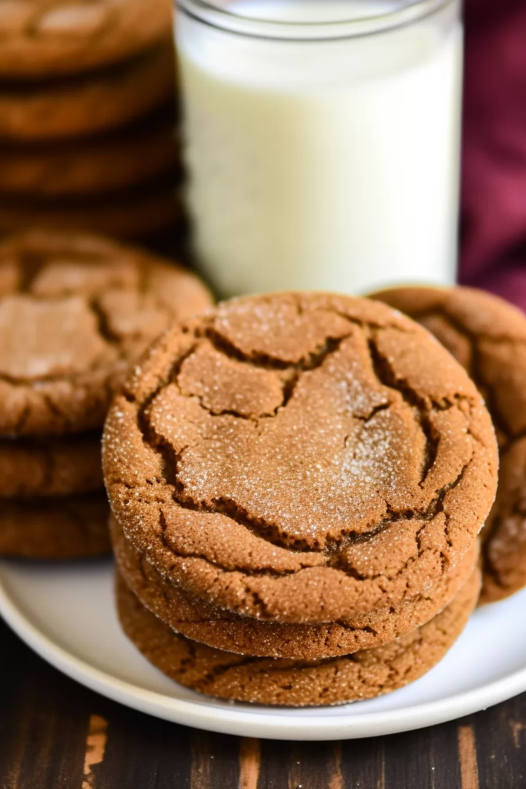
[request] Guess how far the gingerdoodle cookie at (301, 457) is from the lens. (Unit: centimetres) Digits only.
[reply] 29.4
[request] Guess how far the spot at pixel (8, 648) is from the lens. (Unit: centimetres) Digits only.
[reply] 31.9
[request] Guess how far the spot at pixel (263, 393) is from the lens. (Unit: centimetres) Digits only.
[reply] 30.7
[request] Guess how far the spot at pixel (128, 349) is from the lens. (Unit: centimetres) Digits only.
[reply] 33.7
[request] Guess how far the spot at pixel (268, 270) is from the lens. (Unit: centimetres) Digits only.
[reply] 38.3
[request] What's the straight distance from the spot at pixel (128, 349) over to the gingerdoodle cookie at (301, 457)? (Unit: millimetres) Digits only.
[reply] 62
